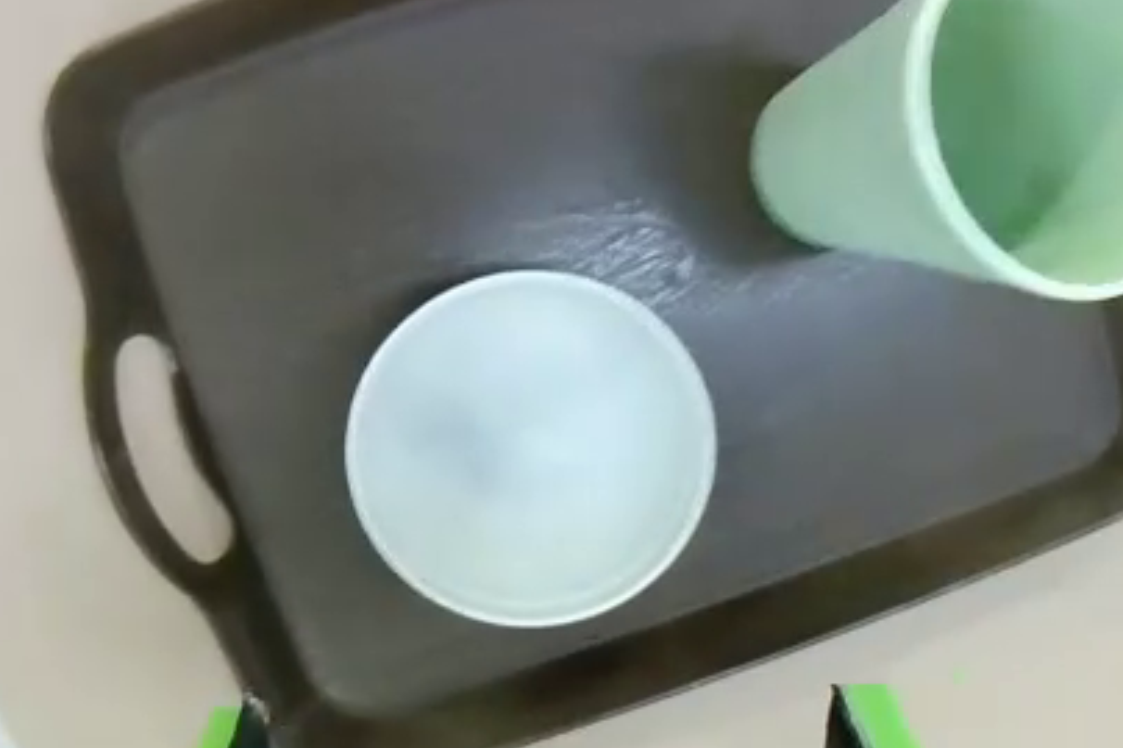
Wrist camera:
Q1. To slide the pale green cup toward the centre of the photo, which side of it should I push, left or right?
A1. right

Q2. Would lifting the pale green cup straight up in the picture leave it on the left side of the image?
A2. no

